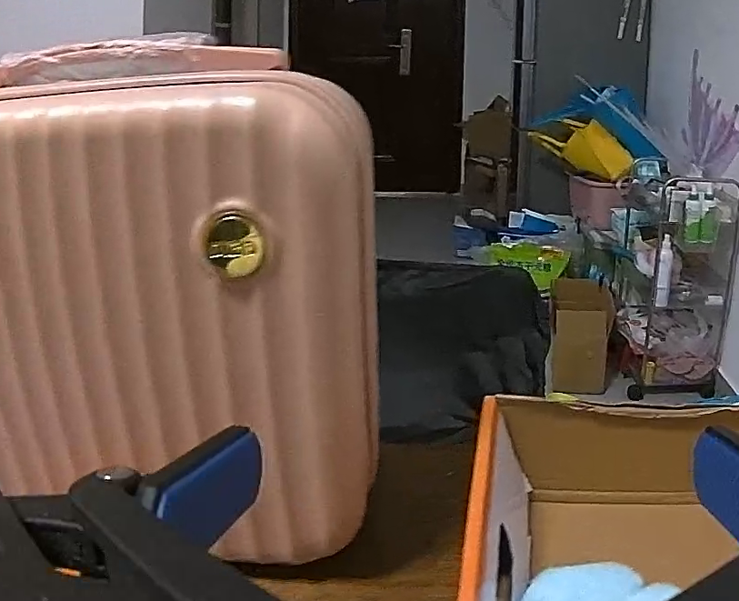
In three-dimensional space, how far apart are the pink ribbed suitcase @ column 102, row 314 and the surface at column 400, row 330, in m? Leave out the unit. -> 0.84
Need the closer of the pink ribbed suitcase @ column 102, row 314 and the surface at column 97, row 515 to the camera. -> surface at column 97, row 515
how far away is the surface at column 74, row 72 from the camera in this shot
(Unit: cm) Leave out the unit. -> 31
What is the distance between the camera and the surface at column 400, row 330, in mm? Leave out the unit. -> 1100
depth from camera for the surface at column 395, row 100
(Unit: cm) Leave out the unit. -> 443
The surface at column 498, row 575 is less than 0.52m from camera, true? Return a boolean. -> true
